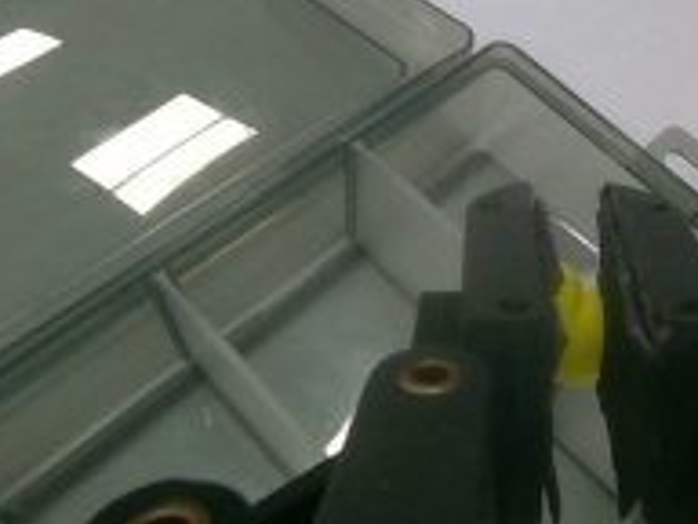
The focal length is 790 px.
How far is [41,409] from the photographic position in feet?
0.59

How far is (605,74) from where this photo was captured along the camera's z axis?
0.24 meters

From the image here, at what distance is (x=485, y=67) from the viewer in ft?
0.62

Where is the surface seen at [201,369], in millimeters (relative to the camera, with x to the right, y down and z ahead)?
(-32, 24, 188)

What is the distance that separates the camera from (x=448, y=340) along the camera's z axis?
3.31 inches

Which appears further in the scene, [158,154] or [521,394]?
[158,154]

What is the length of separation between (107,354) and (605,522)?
0.12 m

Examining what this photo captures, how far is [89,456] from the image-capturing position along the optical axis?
0.18 meters

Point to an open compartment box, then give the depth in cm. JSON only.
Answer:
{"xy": [267, 296], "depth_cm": 20.1}

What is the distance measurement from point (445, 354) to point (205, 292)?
0.415 ft

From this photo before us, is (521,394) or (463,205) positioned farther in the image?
(463,205)

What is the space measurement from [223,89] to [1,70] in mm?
59

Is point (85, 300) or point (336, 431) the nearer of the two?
point (85, 300)

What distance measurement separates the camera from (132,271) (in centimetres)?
15.8

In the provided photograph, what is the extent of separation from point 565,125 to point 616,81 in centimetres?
6.7

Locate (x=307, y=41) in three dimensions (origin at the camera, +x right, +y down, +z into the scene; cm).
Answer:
(-1.2, -6.6, 24.0)

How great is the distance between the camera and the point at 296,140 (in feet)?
0.73

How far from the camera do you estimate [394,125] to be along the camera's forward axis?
7.16 inches
